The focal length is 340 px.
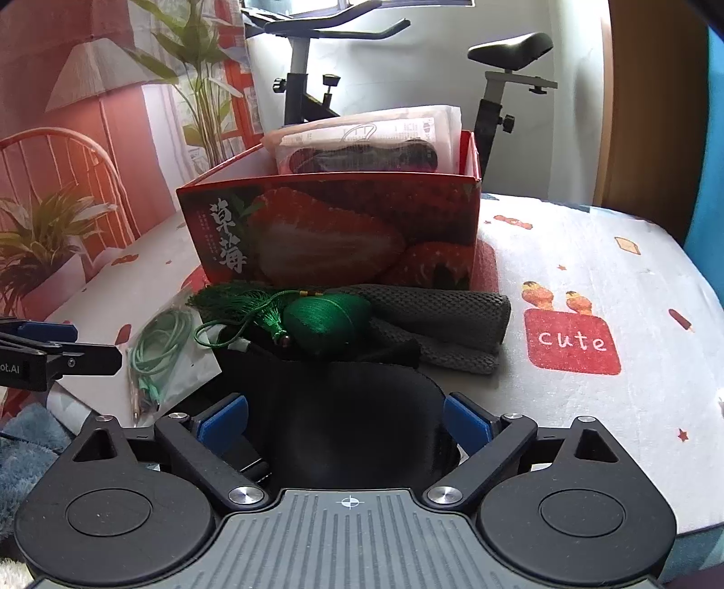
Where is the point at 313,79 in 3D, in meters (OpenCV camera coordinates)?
(-0.129, -0.908, 1.057)

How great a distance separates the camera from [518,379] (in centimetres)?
23.1

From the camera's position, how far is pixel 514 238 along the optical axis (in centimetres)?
39.2

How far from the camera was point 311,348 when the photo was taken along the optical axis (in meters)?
0.22

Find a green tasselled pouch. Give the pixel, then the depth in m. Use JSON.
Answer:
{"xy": [326, 317], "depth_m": 0.220}

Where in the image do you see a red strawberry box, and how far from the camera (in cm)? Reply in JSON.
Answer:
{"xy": [335, 227], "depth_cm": 28.3}

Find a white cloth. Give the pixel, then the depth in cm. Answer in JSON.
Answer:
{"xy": [588, 272], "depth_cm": 32.0}

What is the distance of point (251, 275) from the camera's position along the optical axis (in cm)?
35.6

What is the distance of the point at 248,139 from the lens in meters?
0.81

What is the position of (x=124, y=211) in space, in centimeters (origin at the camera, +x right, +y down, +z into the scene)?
(-43.0, -20.1, 52.4)

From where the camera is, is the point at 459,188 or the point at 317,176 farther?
the point at 317,176

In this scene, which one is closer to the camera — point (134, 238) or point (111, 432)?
point (111, 432)

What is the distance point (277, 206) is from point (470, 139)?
261 mm

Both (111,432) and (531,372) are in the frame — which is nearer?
(111,432)

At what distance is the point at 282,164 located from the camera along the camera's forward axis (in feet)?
1.44

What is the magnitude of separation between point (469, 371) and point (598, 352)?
4.98 inches

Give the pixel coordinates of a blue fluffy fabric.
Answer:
[26, 448]

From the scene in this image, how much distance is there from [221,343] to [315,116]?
90.9 cm

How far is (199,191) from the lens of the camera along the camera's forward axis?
0.30 m

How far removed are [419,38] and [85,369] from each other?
1.26 meters

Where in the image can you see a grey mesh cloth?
(444, 322)

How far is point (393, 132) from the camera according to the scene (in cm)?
37.9
